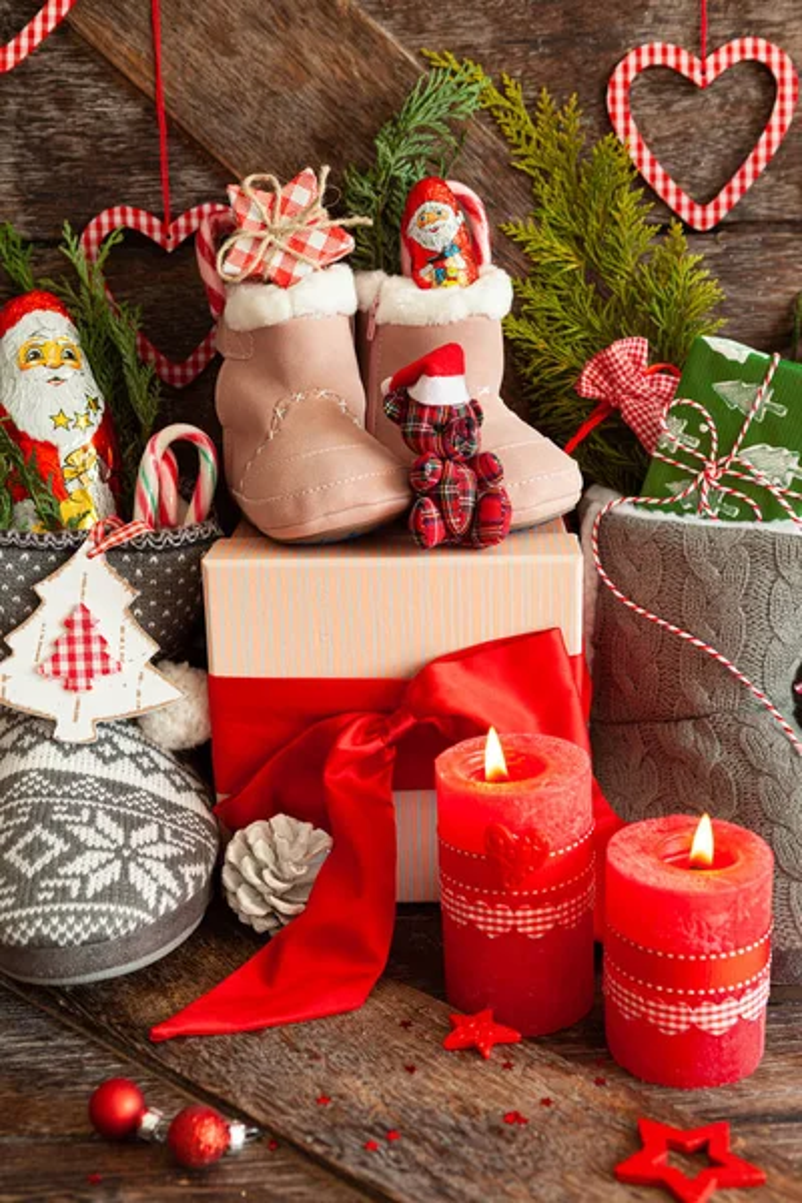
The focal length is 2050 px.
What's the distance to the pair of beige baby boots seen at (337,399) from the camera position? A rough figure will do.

92 centimeters.

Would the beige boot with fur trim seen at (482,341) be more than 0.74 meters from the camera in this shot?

Yes.

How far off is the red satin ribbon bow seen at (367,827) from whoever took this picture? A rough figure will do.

87 centimeters.

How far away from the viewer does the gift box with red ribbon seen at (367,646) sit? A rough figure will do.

88 centimeters.

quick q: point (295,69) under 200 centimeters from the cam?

Yes.

